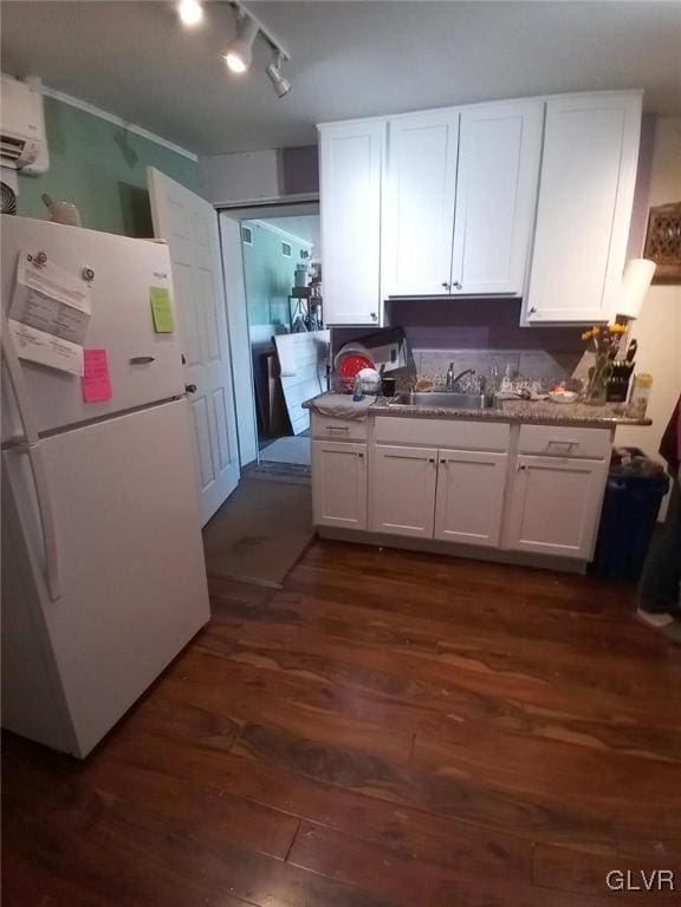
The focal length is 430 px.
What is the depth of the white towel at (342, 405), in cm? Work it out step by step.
Edge pixels: (309, 402), (371, 406)
Real size ≈ 35.0 cm
Size in pixels = √((371 - 309)² + (406 - 402)²) = 62 px
Depth = focal length · real size / size in pixels = 430 · 35.0 / 62 = 242.7 cm
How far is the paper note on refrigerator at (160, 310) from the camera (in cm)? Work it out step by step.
Edge pixels: (159, 286), (165, 335)
Real size ≈ 17.6 cm
Size in pixels = √((165 - 159)² + (335 - 286)²) = 49 px
Depth = focal length · real size / size in pixels = 430 · 17.6 / 49 = 154.4 cm
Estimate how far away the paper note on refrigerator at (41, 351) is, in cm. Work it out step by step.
Edge pixels: (10, 337), (84, 365)
Real size ≈ 20.8 cm
Size in pixels = √((84 - 10)² + (365 - 337)²) = 79 px
Depth = focal length · real size / size in pixels = 430 · 20.8 / 79 = 113.2 cm
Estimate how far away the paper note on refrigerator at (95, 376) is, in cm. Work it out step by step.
Edge pixels: (93, 348), (98, 403)
Real size ≈ 16.7 cm
Size in pixels = √((98 - 93)² + (403 - 348)²) = 55 px
Depth = focal length · real size / size in pixels = 430 · 16.7 / 55 = 130.6 cm
